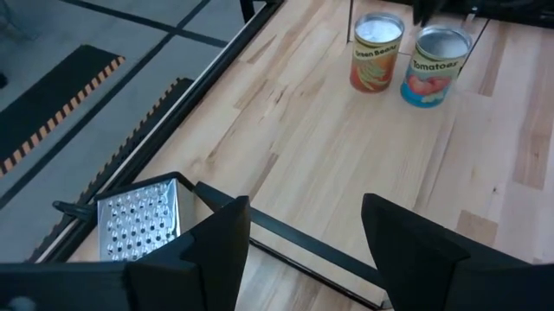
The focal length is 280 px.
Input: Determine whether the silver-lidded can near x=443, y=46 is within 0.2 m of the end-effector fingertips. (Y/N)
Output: N
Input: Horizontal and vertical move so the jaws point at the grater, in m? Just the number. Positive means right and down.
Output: (-0.193, +0.143)
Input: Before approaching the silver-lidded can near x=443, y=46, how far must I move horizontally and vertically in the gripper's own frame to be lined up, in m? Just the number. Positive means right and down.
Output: (+0.203, -0.070)
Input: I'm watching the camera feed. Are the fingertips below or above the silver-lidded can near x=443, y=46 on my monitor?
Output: below
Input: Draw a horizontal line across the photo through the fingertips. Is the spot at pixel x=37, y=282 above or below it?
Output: below
